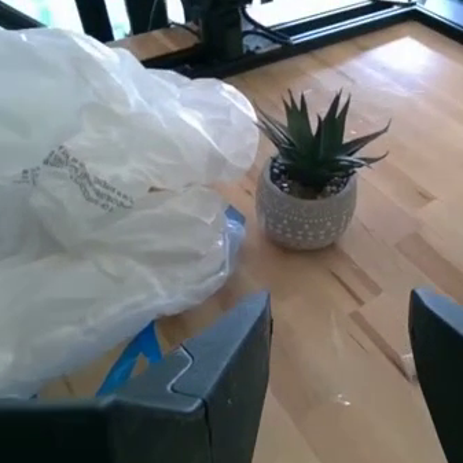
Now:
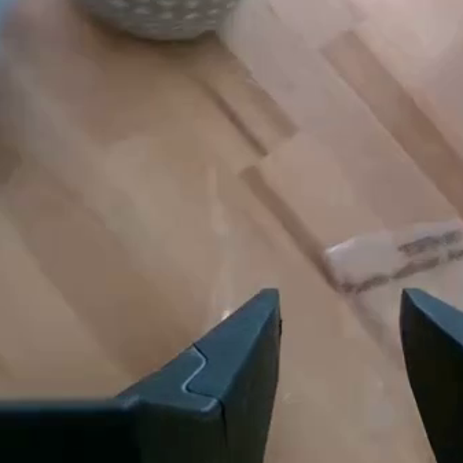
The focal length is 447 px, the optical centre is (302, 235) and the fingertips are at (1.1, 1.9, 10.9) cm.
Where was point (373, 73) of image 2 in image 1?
[429, 255]
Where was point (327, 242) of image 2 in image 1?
[401, 352]
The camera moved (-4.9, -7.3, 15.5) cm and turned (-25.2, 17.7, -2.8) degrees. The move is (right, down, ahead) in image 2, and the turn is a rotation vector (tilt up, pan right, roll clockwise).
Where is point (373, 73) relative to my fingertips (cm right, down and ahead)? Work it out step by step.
Match in image 1: (429, 255)
Lens distortion: small
Corrected for the turn = (429, 255) rotated by (25.2, -17.7, 2.8) degrees = (294, 54)
Shift in x = 294 - 373 = -79 px
Pixels from centre = 294 - 302 = -8 px
Depth = (focal length * move right - pixels from centre * move ahead) / shift = (447 * (-4.9) - (-8) * 15.5) / (-79) = (-2190.3 - (-124)) / (-79) = -2066.3 / (-79) = 26.2 cm
Right of the camera = (x - centre x) * depth / focal length = (373 - 302) * 26.2 / 447 = 4.2 cm
Down from the camera = (y - centre y) * depth / focal length = (73 - 235) * 26.2 / 447 = -9.5 cm
From the fingertips = (right, down, depth) - fingertips = (4.2, -9.5, 26.2) - (1.1, 1.9, 10.9) = (3.1, -11.4, 15.3) cm
Between the fingers? no
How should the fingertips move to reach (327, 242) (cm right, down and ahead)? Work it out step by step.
Match in image 1: (401, 352)
Lens distortion: small
Corrected for the turn = (401, 352) rotated by (25.2, -17.7, 2.8) degrees = (258, 151)
Shift in y = 151 - 242 = -91 px
Pixels from centre = 151 - 235 = -84 px
Depth = (focal length * move down - pixels from centre * move ahead) / shift = (447 * (-7.3) - (-84) * 15.5) / (-91) = (-3263.1 - (-1302)) / (-91) = -1961.1 / (-91) = 21.6 cm
Right of the camera = (x - centre x) * depth / focal length = (327 - 302) * 21.6 / 447 = 1.2 cm
Down from the camera = (y - centre y) * depth / focal length = (242 - 235) * 21.6 / 447 = 0.3 cm
From the fingertips = (right, down, depth) - fingertips = (1.2, 0.3, 21.6) - (1.1, 1.9, 10.9) = (0.1, -1.6, 10.7) cm
Between the fingers? no
